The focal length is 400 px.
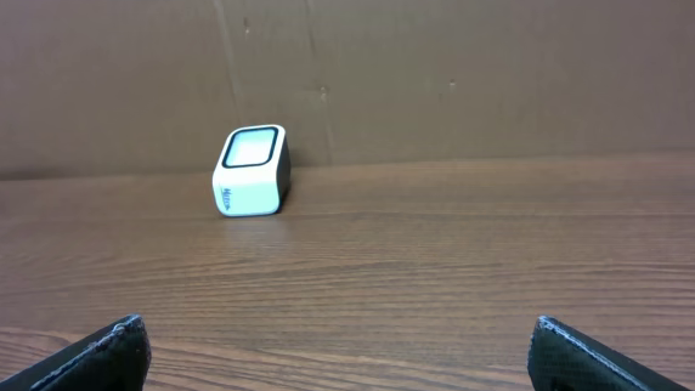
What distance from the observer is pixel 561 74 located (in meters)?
0.539

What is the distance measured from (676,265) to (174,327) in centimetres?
45.8

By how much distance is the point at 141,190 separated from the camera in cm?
67.3

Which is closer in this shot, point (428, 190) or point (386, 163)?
point (428, 190)

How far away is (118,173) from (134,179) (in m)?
0.073

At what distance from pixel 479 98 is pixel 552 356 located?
0.539 metres

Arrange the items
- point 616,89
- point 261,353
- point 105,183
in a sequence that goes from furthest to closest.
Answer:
1. point 105,183
2. point 616,89
3. point 261,353

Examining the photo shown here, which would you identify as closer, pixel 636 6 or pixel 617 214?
pixel 617 214

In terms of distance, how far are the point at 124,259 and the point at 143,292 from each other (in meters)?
0.091

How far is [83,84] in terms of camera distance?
2.281 feet

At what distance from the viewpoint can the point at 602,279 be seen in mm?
352

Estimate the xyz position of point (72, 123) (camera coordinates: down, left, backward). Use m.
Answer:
(-0.140, 0.531, -0.740)

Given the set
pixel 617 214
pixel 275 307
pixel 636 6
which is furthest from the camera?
pixel 636 6

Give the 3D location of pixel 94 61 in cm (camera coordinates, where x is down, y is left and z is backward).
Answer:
(-23.5, 44.3, -67.0)

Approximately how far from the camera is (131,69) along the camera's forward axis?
2.173 ft

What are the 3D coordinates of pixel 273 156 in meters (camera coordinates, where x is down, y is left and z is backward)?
(-0.053, 0.100, -0.531)

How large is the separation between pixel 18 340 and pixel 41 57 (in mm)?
555

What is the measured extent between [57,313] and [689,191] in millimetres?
709

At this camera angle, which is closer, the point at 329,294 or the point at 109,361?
the point at 109,361

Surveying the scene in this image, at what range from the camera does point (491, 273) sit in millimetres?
376

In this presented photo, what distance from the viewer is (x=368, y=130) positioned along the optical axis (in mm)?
628

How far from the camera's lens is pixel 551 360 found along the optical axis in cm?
8.6

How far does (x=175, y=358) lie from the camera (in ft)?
1.076
